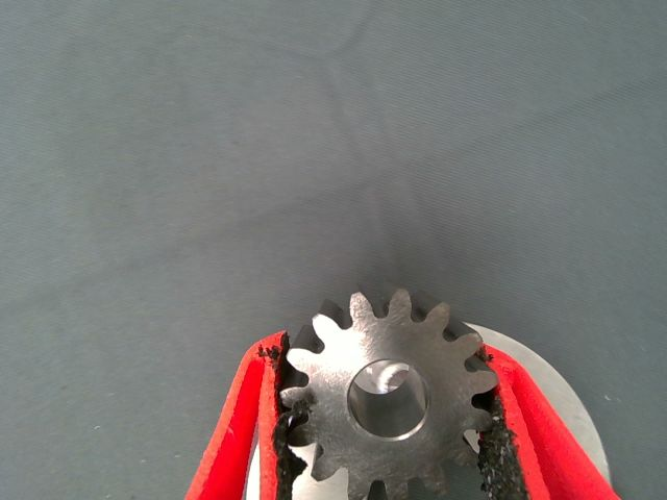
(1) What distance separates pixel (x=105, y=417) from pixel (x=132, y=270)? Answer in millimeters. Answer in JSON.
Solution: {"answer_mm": 57}
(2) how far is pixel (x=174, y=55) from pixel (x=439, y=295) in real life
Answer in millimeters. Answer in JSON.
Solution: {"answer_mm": 144}
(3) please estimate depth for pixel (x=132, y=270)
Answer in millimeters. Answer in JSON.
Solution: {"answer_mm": 158}
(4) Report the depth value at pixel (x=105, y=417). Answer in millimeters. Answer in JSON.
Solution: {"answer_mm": 154}
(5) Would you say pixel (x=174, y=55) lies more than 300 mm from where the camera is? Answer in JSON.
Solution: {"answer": false}
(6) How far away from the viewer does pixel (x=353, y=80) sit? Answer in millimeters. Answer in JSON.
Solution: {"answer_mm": 167}
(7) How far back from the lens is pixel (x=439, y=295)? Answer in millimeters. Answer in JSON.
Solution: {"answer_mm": 165}
